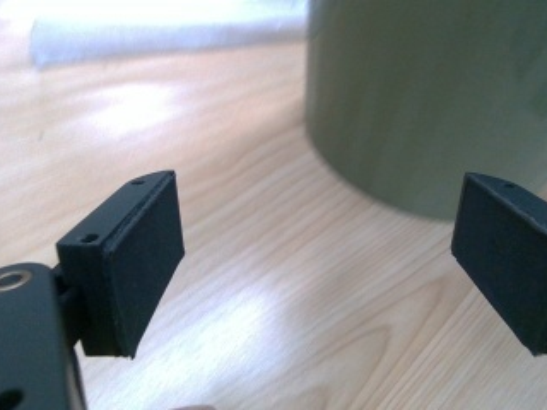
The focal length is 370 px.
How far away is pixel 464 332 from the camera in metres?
0.162

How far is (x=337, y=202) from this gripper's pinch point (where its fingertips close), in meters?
0.102

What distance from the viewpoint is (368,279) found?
17.7cm

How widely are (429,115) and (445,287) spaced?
0.084 metres

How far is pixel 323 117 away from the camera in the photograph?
20.3 cm

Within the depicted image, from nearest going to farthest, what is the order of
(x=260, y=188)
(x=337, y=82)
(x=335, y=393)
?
(x=335, y=393)
(x=337, y=82)
(x=260, y=188)

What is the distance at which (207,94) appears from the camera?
0.263 m

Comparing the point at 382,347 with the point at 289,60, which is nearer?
the point at 382,347

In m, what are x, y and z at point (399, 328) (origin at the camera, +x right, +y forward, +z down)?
(0.056, 0.162, 0.055)

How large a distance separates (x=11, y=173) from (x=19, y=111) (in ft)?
0.182

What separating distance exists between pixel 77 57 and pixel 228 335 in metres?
0.244

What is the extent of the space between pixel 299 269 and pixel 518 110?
114 mm

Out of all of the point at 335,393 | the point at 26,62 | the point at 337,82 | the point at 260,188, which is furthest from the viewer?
the point at 26,62

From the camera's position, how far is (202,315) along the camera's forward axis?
16.4cm

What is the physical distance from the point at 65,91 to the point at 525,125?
0.271 metres

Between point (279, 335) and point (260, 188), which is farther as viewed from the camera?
point (260, 188)

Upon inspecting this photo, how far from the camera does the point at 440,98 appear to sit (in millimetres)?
142

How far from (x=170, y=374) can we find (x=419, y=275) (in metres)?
0.121

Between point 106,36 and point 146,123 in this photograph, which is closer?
point 146,123

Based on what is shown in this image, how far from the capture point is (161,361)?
151 mm

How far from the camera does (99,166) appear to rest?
0.216m

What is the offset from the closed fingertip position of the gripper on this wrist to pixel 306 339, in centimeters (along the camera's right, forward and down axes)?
(0.3, 5.1, 6.2)

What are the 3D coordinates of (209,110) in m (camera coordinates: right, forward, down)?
(-0.043, 0.252, -0.064)

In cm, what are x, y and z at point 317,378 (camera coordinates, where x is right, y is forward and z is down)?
(1.8, 14.8, 7.0)

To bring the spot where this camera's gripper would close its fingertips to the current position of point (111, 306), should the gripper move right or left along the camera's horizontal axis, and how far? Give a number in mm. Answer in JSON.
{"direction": "left", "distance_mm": 42}

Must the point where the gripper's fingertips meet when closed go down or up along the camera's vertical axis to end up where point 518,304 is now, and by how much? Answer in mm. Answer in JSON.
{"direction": "down", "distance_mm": 27}

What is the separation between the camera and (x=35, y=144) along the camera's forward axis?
22.4cm
